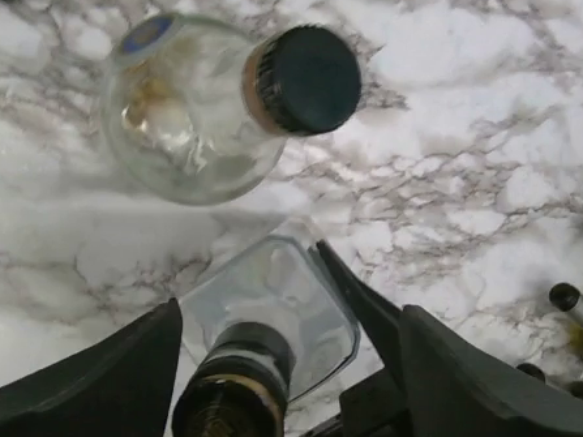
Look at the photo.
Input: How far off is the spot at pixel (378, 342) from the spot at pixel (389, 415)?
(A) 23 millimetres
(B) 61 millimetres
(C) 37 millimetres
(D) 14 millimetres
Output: C
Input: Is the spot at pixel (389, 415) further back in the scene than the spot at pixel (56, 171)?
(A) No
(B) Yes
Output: A
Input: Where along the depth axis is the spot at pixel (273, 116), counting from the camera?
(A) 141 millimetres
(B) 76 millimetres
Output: A
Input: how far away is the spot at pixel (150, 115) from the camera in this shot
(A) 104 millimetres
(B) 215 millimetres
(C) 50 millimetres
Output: B
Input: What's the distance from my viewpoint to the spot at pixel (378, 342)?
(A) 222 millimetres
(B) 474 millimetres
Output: A
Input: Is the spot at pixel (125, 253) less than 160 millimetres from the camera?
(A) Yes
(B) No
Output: B
